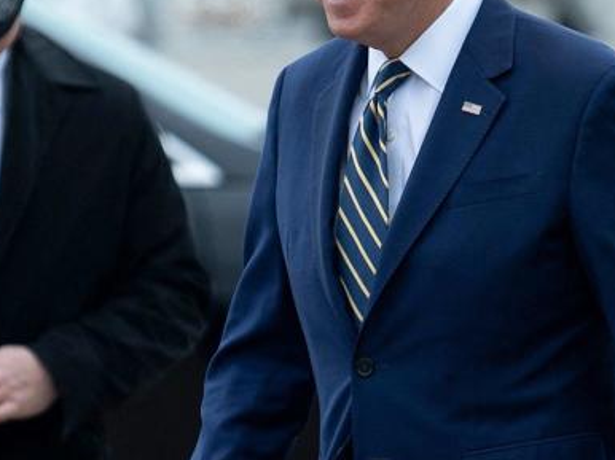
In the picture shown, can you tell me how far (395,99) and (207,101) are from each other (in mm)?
6714

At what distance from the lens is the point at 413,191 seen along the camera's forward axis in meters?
7.27

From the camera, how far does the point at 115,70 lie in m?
13.8

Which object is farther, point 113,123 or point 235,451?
point 113,123

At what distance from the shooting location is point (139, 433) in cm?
1307

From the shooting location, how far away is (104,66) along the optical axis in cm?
1387

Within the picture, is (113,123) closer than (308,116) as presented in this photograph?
No

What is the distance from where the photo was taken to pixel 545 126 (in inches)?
286

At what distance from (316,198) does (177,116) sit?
6223mm

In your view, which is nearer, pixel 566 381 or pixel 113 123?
pixel 566 381

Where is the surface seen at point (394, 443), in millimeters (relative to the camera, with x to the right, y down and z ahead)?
(103, 252, 7346)

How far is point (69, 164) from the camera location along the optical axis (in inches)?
372

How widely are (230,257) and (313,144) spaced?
5608 millimetres

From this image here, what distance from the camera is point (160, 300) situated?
31.5ft

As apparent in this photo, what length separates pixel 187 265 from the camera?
32.0ft

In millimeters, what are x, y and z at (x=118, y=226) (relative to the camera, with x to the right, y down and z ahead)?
(-290, -5, 9567)

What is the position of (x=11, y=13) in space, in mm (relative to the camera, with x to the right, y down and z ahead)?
(-450, -330, 9484)

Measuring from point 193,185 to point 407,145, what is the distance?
6024 millimetres

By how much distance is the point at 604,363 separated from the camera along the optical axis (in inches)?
292

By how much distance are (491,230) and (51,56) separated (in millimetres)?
2571

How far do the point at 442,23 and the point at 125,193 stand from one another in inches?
85.8
